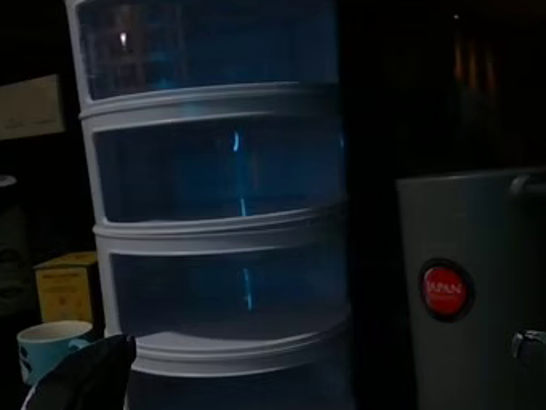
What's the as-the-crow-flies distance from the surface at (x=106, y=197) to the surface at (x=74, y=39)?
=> Roughly 13.8 cm.
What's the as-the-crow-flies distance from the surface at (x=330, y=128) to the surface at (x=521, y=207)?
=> Roughly 21.1 cm.
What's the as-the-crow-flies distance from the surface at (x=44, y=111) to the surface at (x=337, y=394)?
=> Roughly 68.1 cm.
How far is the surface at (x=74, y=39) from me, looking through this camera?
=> Roughly 57.2 cm.
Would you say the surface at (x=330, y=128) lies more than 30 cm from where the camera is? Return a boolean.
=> True
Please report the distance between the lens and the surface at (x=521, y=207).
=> Roughly 45.4 cm.
